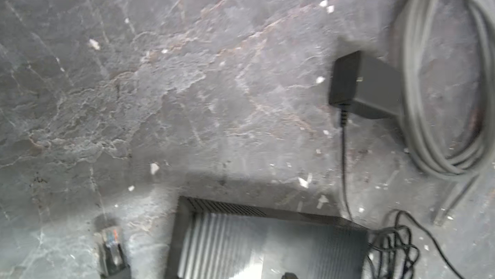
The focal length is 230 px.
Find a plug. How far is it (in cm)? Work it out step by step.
Position in the image: (366, 82)
Edges: (331, 79), (401, 90)
Apparent size = √((401 − 331)² + (90 − 79)²) = 71 px
Real size ≈ 5.3 cm
Depth = focal length × real size ÷ apparent size = 230 × 5.3 ÷ 71 = 17.2 cm
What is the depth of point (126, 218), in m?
0.136
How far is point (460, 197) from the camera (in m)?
0.249
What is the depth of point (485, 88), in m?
0.270
